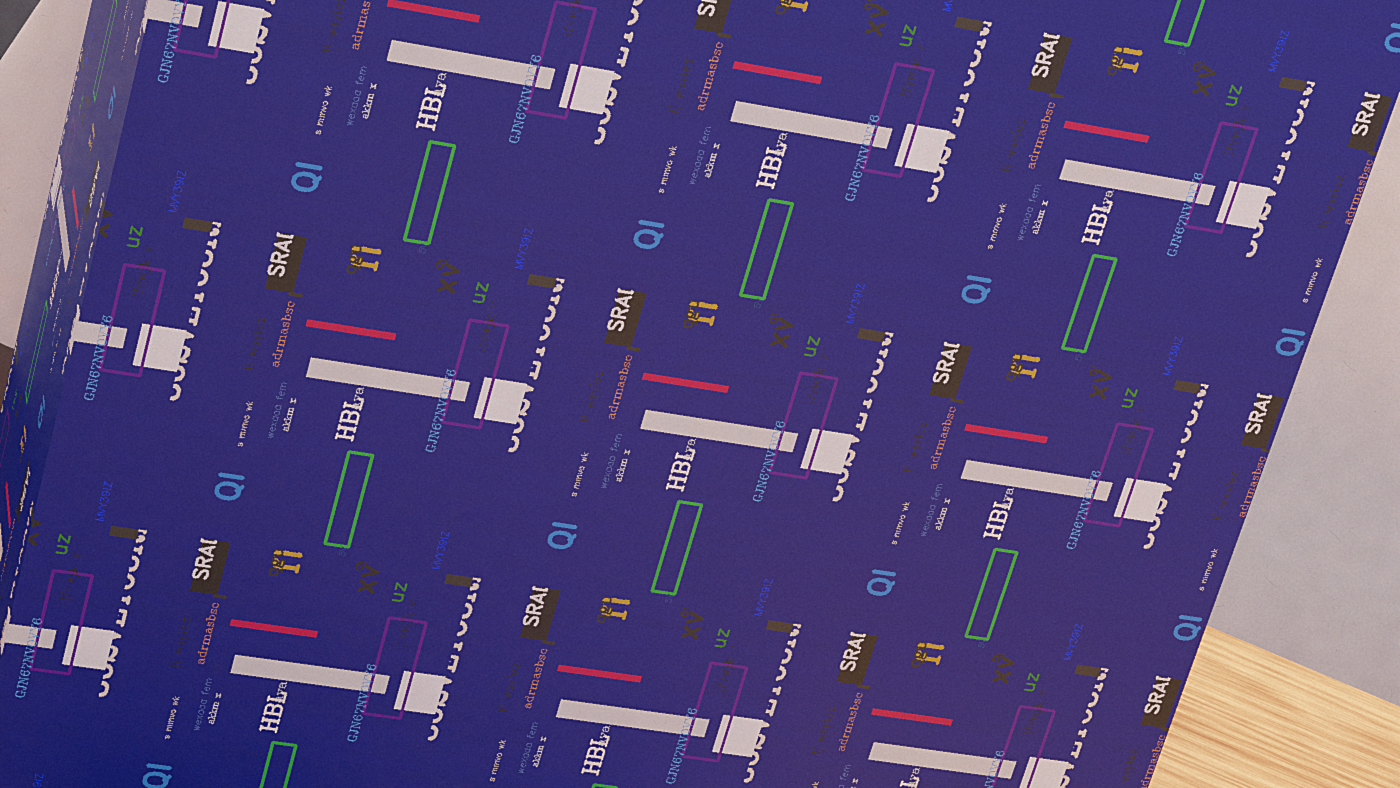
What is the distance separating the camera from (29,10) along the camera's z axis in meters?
0.83

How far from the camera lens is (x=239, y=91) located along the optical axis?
683mm

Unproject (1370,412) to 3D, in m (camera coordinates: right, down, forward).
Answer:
(0.175, 0.005, 1.167)

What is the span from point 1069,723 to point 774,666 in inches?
2.14

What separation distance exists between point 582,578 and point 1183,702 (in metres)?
0.32

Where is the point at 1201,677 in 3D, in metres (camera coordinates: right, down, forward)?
(0.117, 0.066, 1.039)

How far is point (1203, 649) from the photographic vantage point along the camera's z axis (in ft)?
3.45

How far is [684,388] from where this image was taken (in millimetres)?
721

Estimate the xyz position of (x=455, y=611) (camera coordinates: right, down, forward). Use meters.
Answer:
(-0.040, 0.036, 0.733)

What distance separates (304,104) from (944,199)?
104 mm

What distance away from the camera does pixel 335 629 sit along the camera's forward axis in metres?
0.73

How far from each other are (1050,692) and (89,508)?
0.17m

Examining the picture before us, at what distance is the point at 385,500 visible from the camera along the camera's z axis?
721 mm

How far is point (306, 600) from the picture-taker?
28.63 inches

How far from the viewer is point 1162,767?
0.99 m

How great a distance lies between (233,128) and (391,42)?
28mm

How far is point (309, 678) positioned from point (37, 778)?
0.156 feet

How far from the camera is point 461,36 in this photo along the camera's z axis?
0.69 m
